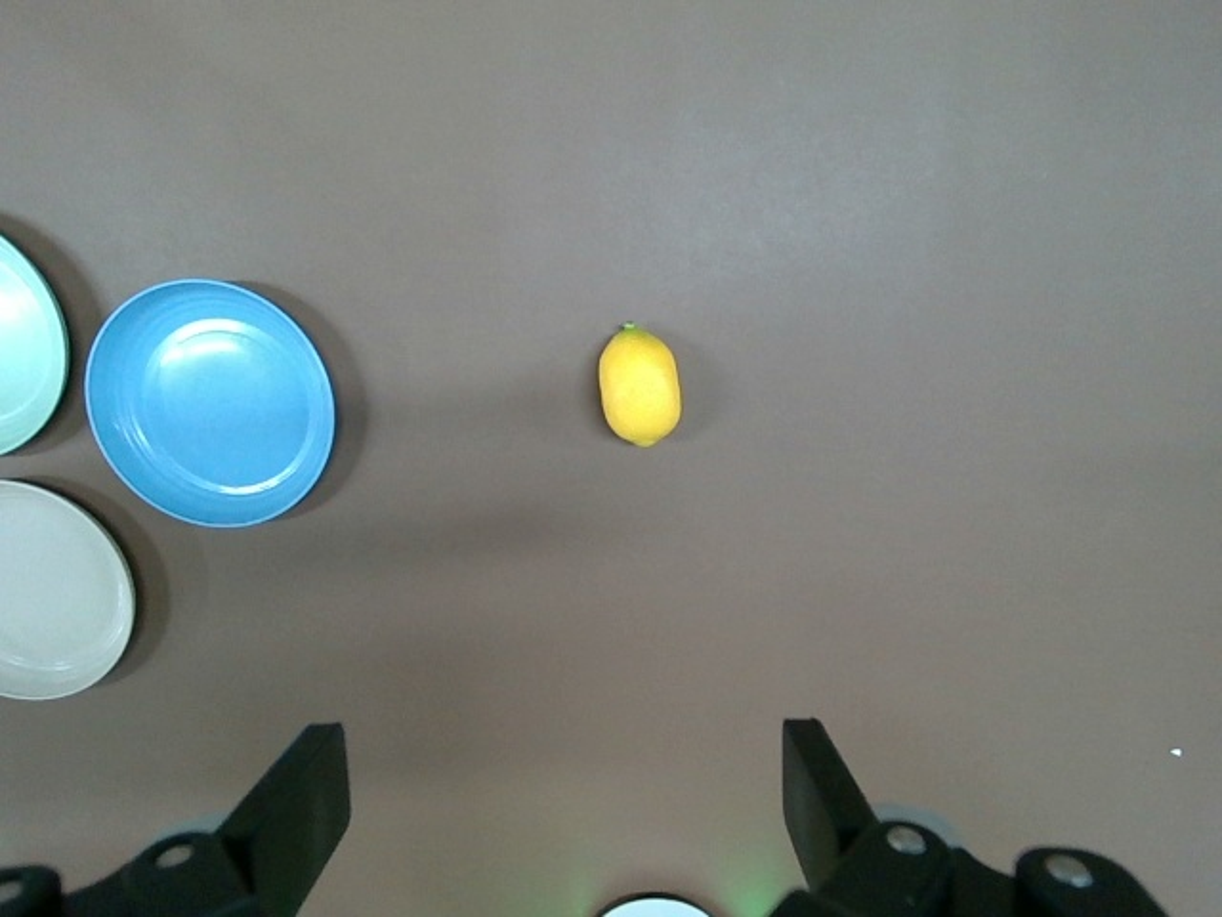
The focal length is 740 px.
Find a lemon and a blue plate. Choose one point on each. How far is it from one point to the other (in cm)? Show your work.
Lemon: at (640, 383), depth ≈ 52.7 cm
Blue plate: at (212, 402), depth ≈ 58.8 cm
Gap across the image ≈ 34.0 cm
Depth gap = 58.8 − 52.7 = 6.1 cm
Straight-line distance = √(gap across the image² + depth gap²) = √(34.0² + 6.1²) = 34.5 cm
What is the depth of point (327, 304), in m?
0.576
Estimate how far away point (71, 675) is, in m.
0.637
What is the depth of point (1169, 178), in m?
0.538
